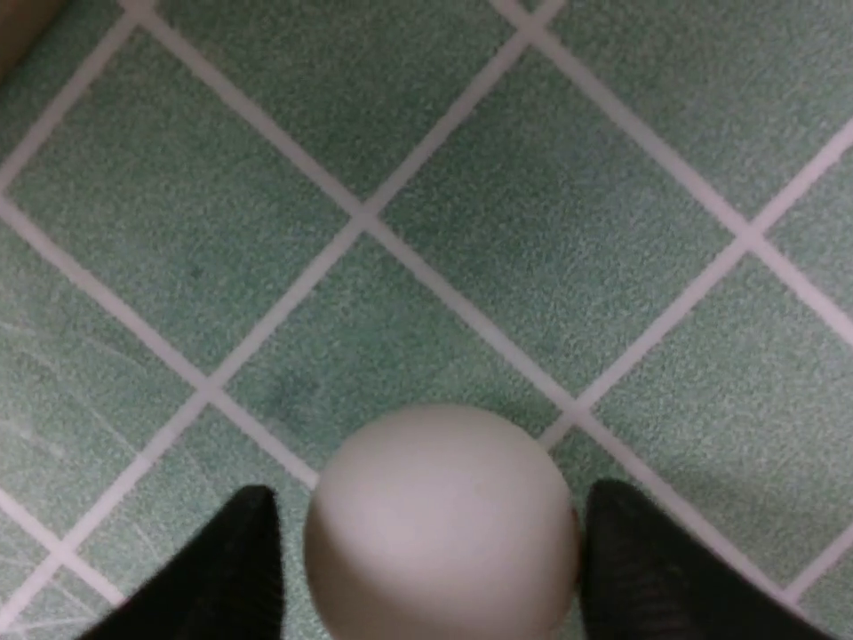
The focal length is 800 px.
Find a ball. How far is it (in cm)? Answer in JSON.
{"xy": [443, 532], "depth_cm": 10.4}
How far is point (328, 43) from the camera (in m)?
0.128
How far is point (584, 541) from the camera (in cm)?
11.4
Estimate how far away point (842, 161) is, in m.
0.128
